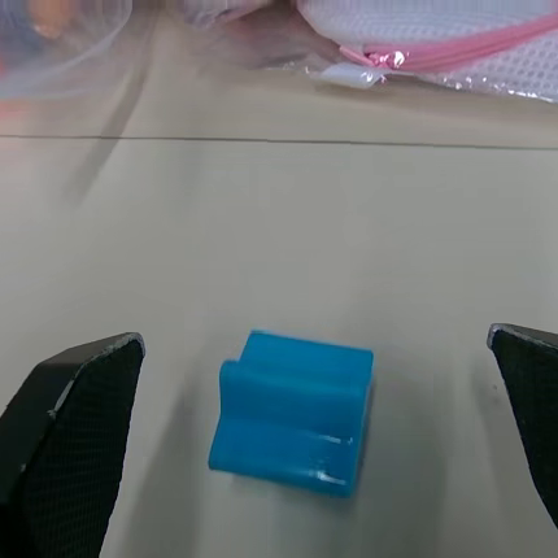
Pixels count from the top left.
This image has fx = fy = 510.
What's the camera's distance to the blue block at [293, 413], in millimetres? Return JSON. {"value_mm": 105}
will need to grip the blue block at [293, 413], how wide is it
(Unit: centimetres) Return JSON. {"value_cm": 3.1}
